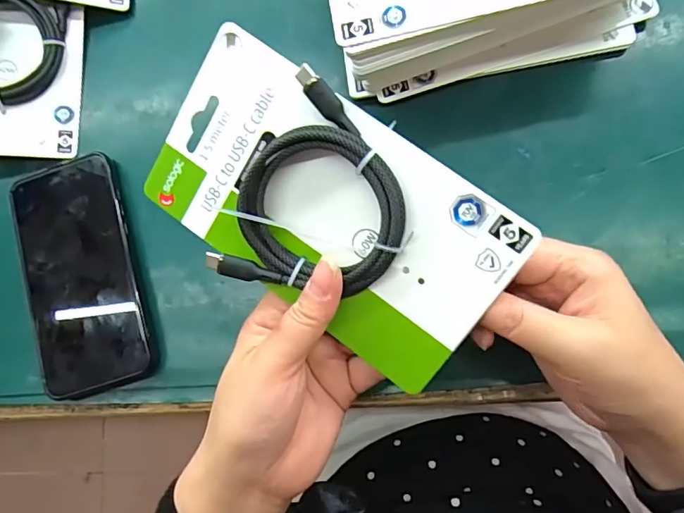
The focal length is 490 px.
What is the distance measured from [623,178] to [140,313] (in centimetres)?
31.5

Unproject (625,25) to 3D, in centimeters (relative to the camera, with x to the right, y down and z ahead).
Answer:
(17.7, -14.4, 30.6)

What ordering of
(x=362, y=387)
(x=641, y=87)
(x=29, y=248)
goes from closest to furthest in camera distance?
(x=362, y=387) < (x=641, y=87) < (x=29, y=248)

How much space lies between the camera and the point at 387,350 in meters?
0.246

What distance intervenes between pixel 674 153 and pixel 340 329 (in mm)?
228

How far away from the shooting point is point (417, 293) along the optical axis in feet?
0.768

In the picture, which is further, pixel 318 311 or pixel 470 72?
pixel 470 72

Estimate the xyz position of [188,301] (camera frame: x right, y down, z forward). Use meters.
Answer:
(-0.103, 0.031, 0.329)

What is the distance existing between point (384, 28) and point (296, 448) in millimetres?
223

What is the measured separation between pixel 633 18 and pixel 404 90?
0.147 meters

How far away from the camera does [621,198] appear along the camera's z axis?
29.7 cm

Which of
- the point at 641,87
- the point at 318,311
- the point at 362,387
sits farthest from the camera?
the point at 641,87

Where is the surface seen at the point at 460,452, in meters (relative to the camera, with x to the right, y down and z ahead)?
(0.088, 0.146, 0.365)

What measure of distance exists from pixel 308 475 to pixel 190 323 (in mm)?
137

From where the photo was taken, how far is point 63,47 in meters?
0.358

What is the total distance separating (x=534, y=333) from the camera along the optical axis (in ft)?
0.714

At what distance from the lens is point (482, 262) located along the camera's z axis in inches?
8.75

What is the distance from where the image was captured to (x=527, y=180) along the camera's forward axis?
309mm

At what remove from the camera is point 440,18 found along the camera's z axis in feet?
0.860

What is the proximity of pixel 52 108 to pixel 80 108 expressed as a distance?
0.73 inches

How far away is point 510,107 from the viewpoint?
12.46 inches

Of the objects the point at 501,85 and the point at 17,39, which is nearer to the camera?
the point at 501,85
